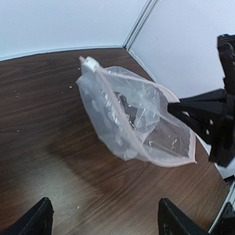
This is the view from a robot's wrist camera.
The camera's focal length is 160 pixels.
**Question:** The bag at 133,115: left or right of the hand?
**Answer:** right

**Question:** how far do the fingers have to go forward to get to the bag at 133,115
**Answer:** 135 mm

